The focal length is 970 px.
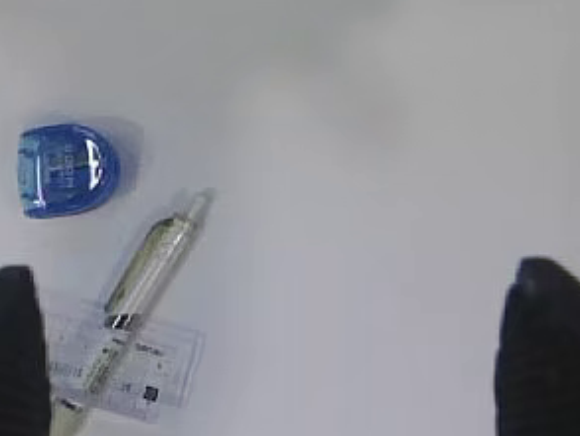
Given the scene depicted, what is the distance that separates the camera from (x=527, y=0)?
0.41 m

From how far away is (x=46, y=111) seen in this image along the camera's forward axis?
16.22 inches

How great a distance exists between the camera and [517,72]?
1.349ft

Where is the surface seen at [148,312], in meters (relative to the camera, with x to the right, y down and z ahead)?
(-0.058, 0.038, 0.404)

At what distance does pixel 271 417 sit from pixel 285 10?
16.9 centimetres

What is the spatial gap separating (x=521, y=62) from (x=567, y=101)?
2.5cm

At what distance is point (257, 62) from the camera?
1.354 feet

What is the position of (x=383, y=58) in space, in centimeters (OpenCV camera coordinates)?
(4.0, -6.9, 41.2)

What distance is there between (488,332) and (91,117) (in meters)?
0.19

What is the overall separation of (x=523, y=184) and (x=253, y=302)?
12.3 cm

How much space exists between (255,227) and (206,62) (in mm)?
74

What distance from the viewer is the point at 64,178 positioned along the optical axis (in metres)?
0.39

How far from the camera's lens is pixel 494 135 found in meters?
0.41

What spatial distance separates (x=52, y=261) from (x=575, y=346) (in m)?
0.33

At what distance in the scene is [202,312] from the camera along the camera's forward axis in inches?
15.94

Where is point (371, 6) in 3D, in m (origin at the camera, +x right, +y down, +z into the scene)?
(0.036, -0.091, 0.414)

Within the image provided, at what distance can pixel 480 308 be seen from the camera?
0.40m

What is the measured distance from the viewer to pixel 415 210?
0.41m
